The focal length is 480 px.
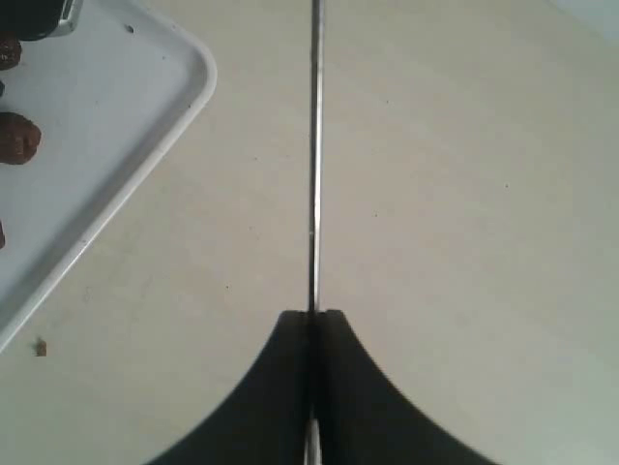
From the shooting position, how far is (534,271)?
33.4 centimetres

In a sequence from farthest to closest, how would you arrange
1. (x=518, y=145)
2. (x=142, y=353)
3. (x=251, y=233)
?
(x=518, y=145) → (x=251, y=233) → (x=142, y=353)

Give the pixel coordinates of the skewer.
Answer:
[314, 145]

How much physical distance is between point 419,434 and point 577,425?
311 millimetres

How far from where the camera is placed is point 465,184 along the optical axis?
0.340m

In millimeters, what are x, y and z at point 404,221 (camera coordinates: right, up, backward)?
(66, -5, -324)

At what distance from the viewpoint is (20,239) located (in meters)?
0.273

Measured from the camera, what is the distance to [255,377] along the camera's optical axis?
8.5cm

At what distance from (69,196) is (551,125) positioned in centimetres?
34.2

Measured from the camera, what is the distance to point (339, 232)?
313mm

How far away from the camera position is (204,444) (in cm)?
6.5

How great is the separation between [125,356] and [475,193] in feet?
0.823

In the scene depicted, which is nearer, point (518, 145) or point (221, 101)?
point (221, 101)

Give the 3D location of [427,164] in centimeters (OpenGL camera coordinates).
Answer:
(8.4, 3.5, -33.8)

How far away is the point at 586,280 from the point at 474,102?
0.150 metres

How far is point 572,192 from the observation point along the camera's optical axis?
0.356 m

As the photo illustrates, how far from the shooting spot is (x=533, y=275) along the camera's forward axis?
0.333 metres

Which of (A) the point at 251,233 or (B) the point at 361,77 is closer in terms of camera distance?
(A) the point at 251,233
